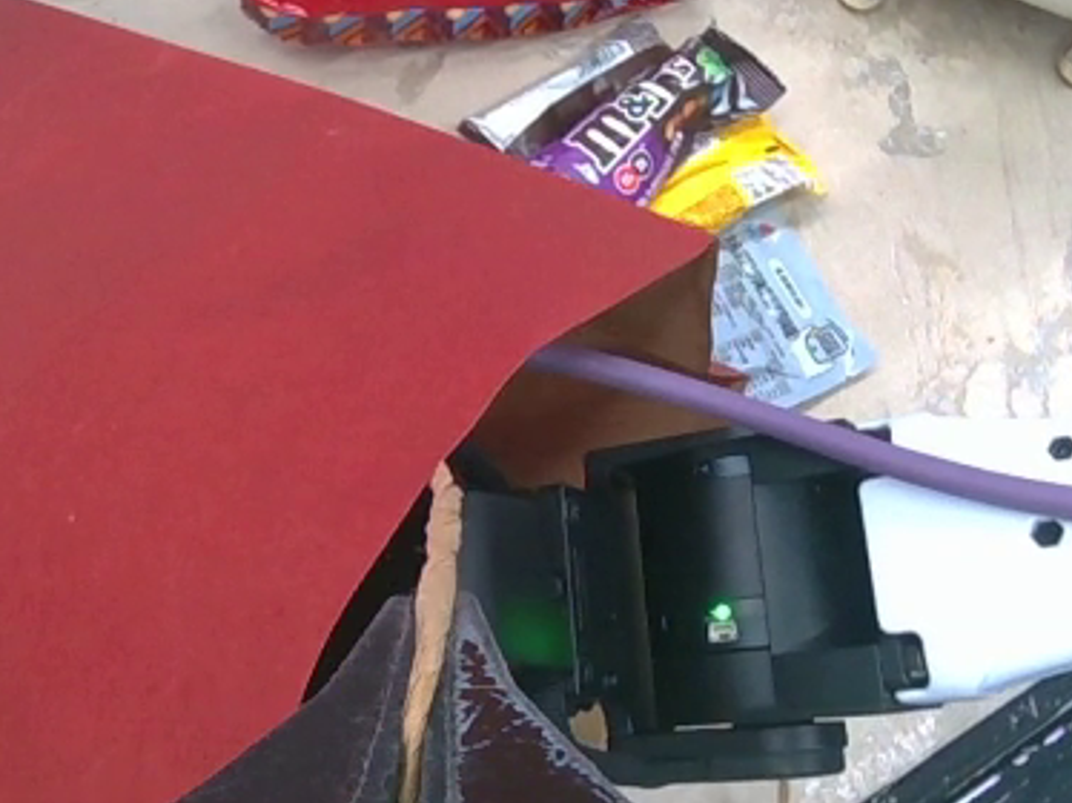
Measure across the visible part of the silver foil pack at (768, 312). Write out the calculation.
Actual span ≈ 8.3 cm
Edges: (723, 244), (824, 397)
Span in the image = √((824 − 723)² + (397 − 244)²) = 183 px
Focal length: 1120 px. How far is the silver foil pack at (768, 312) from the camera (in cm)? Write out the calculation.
Depth = focal length × actual span ÷ span in the image = 1120 × 8.3 ÷ 183 = 50.8 cm
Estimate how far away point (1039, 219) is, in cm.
55.0
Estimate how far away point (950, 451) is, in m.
0.24
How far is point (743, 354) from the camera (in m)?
0.49
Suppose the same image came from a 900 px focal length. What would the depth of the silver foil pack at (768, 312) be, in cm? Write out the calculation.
Depth = focal length × actual span ÷ span in the image = 900 × 8.3 ÷ 183 = 40.8 cm
